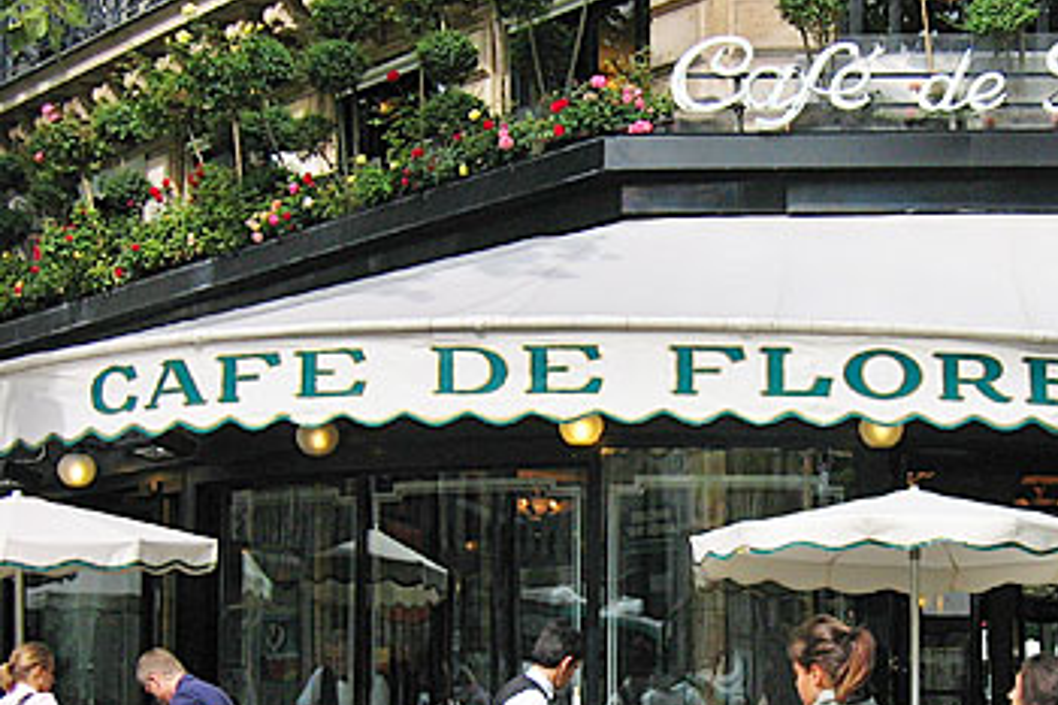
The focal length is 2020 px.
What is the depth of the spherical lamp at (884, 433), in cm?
1181.2
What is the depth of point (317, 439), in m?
12.95
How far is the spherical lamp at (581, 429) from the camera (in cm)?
1221.1
